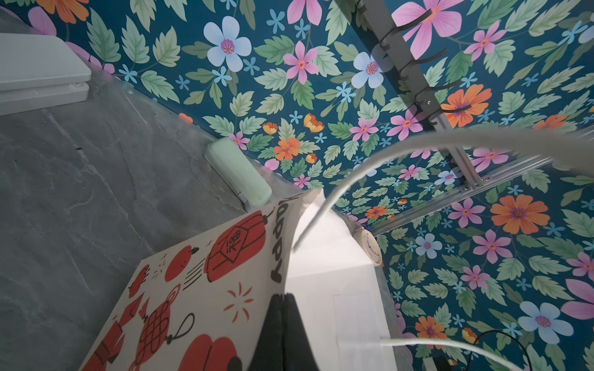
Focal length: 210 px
### How much farther off is the point at column 207, row 183 than the point at column 46, row 270? Answer in metres. Return JSON.
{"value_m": 0.205}

### State how much farther from the camera the point at column 253, row 90 is than the point at column 129, row 307. Answer in metres. Return JSON.
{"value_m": 0.263}

### Check whether the distance from the camera to the point at column 224, row 276 is below 0.28 m. Return JSON.
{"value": true}

### I need the actual distance from the point at column 224, row 276 to the point at column 146, row 109, not the on-screen one. Answer in metres. Return JSON.
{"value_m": 0.425}

### Farther one, the point at column 471, row 236 or the point at column 146, row 109? Return JSON.
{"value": "point at column 471, row 236"}

### Say how far the point at column 129, row 307 is from the point at column 207, row 183. Answer in metres. Return JSON.
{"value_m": 0.263}

### Roughly how far is the point at column 471, row 236 from the point at column 253, row 90 in the actual scene? Answer in metres. Return JSON.
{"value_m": 0.814}

